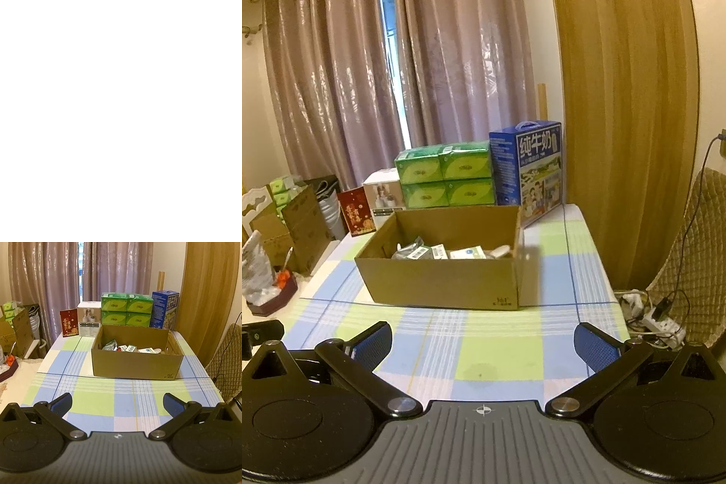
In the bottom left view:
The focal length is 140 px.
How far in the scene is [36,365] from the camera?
96.8cm

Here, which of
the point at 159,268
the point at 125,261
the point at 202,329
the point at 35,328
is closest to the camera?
the point at 202,329

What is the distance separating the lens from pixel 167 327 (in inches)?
32.64

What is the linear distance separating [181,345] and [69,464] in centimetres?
86.2

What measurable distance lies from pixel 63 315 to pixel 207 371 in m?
1.203

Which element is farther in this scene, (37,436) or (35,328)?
(35,328)

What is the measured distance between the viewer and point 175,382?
55.5 cm

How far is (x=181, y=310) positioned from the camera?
0.836 m

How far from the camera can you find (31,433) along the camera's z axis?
0.052m

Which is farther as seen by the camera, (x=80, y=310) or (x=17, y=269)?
(x=17, y=269)

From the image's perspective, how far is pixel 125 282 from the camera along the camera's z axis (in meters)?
1.415

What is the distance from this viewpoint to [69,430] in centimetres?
6.2

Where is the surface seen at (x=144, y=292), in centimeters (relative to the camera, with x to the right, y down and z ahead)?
(29.4, -85.5, 153.2)

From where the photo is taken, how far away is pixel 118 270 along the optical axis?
1350mm

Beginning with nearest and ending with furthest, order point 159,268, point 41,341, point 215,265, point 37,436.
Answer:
point 37,436 < point 215,265 < point 159,268 < point 41,341

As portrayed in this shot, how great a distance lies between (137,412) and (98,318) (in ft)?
1.732

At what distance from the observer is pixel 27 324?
1204mm

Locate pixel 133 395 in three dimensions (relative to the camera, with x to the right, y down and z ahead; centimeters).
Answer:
(4.6, 11.8, 49.4)

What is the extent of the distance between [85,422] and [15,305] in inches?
56.87

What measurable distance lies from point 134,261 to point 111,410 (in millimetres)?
1542

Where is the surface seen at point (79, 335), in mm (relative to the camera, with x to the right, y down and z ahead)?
(-248, -165, 789)

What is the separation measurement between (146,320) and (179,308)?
0.299 m

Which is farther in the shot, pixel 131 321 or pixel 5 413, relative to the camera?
pixel 131 321
